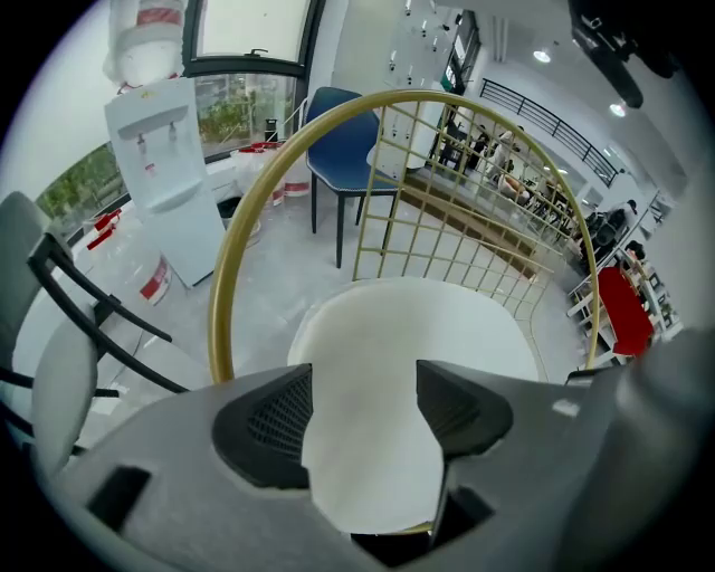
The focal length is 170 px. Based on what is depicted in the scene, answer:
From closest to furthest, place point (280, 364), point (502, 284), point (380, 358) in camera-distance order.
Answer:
point (380, 358) < point (280, 364) < point (502, 284)

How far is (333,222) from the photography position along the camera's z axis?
1.142m

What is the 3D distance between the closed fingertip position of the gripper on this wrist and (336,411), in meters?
0.062

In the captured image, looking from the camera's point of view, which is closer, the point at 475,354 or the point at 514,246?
the point at 475,354

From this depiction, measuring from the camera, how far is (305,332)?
14.2 cm

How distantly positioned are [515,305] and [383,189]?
1.245m

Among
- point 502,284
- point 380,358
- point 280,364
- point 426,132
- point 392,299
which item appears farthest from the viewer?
point 426,132

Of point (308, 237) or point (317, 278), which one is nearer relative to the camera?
point (317, 278)

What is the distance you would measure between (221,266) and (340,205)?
0.646m

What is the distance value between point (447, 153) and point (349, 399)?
356.7 cm

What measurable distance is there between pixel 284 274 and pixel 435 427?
0.851 m

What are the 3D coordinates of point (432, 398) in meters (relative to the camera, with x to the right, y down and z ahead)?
(0.034, 0.055, 0.069)

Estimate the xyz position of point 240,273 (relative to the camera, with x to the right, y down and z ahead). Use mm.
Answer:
(-604, -55, 740)

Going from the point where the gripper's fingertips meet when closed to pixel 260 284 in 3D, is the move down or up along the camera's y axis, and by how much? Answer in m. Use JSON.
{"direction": "up", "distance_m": 0.053}

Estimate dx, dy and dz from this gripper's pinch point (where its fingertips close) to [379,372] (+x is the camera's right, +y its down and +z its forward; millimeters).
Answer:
(9, 33, 43)

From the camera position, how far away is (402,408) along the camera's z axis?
0.460 feet

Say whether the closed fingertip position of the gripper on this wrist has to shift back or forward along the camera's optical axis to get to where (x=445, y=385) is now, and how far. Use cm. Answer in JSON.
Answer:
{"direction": "back", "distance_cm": 4.9}

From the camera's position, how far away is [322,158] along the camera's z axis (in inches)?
28.96

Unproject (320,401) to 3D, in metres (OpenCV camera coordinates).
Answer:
(-0.034, 0.097, 0.120)

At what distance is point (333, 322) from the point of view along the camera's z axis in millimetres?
155

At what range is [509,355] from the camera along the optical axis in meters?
0.216

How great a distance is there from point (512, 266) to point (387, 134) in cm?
164.9

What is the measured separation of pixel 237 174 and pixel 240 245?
1073mm

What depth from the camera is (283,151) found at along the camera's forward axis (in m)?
0.078

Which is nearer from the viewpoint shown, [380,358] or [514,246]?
[380,358]

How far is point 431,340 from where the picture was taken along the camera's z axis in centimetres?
19.3

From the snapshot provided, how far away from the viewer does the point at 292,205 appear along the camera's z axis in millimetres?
1043
